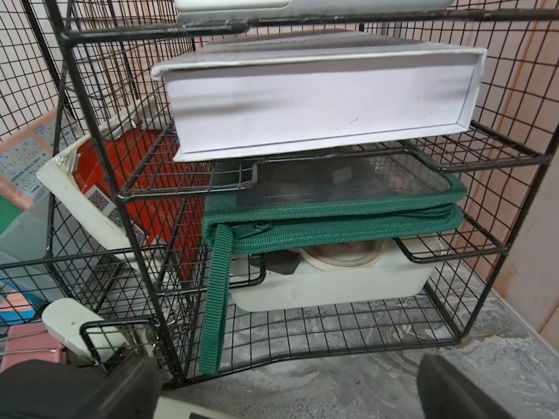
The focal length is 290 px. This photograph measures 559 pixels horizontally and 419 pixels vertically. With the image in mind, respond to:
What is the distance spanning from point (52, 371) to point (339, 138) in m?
0.200

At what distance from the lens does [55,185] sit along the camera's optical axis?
221 mm

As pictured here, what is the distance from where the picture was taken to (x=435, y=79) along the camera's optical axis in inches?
5.98

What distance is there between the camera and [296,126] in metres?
0.156

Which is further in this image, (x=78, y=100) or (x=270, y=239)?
(x=270, y=239)

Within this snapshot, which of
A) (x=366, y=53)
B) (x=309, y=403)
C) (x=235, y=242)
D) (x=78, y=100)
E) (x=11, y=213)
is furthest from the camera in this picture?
(x=11, y=213)

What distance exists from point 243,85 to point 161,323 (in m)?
0.139

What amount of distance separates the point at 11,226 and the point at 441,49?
33.1cm

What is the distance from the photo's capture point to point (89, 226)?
9.38 inches

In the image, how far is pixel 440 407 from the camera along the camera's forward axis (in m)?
0.086

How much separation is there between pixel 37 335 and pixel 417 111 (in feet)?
1.022

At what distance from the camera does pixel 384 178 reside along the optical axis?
19.9 cm

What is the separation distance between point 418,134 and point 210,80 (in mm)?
119

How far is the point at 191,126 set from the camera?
0.152 meters

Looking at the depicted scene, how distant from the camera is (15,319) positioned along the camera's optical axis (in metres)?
0.264

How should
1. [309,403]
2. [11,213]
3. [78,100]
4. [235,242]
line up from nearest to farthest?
[78,100]
[235,242]
[309,403]
[11,213]

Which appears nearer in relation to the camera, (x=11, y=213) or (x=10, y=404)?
(x=10, y=404)

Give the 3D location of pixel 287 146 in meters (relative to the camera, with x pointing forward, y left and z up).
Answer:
(0.159, -0.005, 0.033)

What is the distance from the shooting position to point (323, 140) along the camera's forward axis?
16.1 cm

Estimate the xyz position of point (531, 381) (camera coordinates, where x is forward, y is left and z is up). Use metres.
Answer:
(0.197, -0.182, -0.115)

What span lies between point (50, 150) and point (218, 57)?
0.289 meters

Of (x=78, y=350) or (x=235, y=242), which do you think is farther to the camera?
(x=78, y=350)

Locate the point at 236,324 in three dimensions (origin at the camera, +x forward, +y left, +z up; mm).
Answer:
(251, 37, -93)
